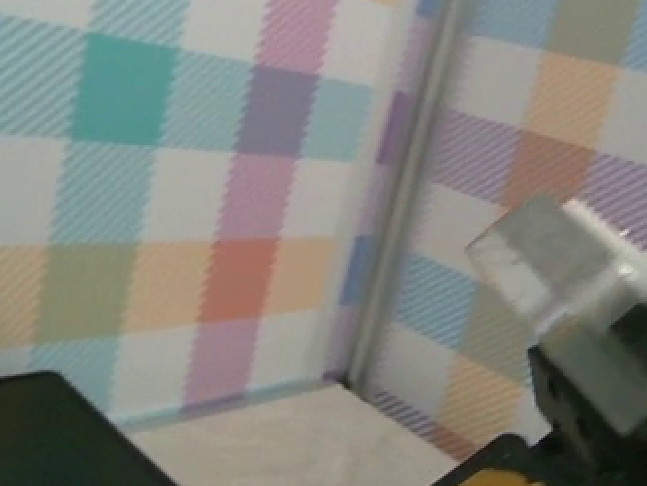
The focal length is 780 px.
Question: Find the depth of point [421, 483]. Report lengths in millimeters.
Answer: 758 mm

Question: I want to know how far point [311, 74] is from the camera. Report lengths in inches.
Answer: 30.8 in

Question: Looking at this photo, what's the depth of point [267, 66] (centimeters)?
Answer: 73.7 cm

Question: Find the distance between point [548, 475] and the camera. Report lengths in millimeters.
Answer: 198 mm

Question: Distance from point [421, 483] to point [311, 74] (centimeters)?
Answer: 41.1 cm

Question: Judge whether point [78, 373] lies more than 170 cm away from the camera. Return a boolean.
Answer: false

